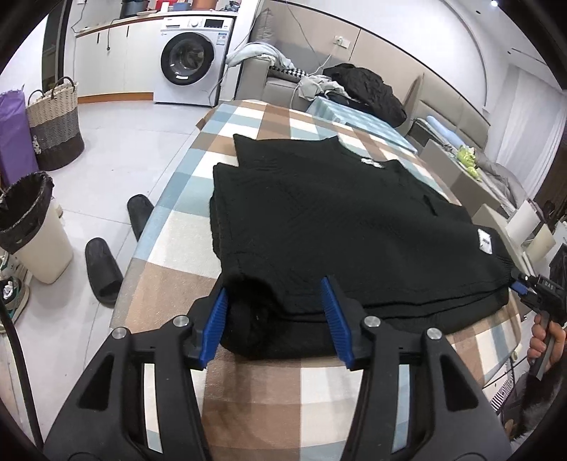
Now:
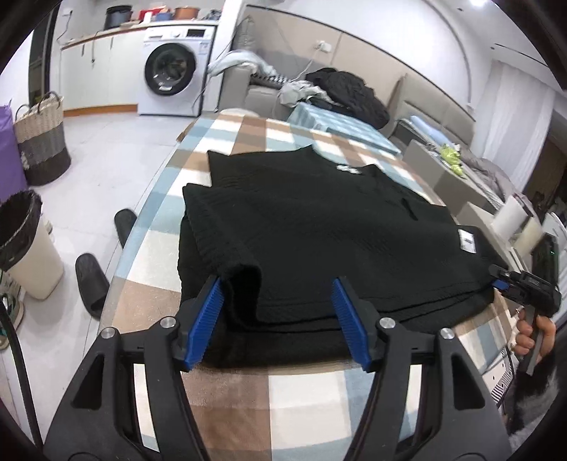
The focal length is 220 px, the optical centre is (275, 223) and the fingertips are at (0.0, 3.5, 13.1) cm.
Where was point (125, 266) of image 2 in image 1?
[145, 248]
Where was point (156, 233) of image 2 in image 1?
[180, 214]
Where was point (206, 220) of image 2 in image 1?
[236, 201]
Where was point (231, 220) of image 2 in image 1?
[263, 204]
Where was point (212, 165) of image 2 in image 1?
[238, 148]
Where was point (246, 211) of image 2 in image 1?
[279, 196]
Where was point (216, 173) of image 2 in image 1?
[243, 157]
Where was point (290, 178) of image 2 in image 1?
[318, 167]
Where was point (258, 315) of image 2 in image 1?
[284, 305]
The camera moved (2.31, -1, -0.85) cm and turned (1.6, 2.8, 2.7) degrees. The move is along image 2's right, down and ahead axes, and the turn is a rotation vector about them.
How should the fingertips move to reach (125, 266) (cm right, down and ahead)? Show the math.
In image 1: (145, 248)
Lens distortion: too large to triangulate
Depth by eye ≈ 18.4 cm
Right of the camera ≈ -15.5 cm
Down from the camera ≈ 4.4 cm
From the fingertips = (right, down, depth) - fingertips = (-15.5, 4.4, 18.4) - (0.0, 3.5, 13.1) = (-15.5, 0.9, 5.3) cm
Between the fingers? no
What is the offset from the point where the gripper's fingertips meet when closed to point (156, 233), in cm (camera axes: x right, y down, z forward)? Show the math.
In image 1: (180, 214)
Lens distortion: too large to triangulate
Depth by eye ≈ 22.5 cm
Right of the camera ≈ -13.7 cm
Down from the camera ≈ 1.1 cm
From the fingertips = (right, down, depth) - fingertips = (-13.7, 1.1, 22.5) - (0.0, 3.5, 13.1) = (-13.7, -2.4, 9.4) cm
Between the fingers? no
